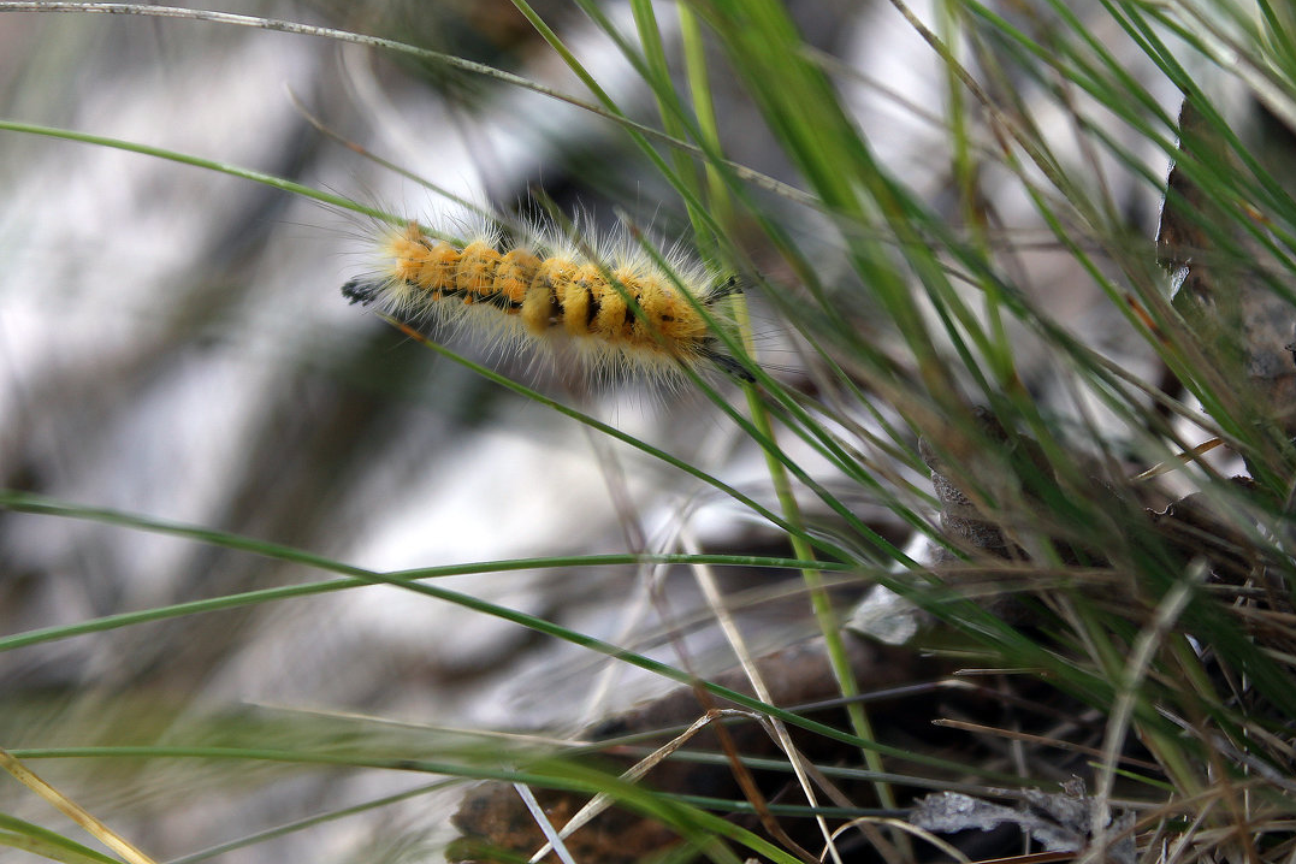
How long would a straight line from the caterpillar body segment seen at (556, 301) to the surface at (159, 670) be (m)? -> 0.067 m
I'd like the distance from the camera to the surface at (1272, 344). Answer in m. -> 0.087 m
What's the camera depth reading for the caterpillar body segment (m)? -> 0.092 m
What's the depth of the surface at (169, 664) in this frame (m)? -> 0.128 m
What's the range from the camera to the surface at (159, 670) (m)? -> 0.127 m
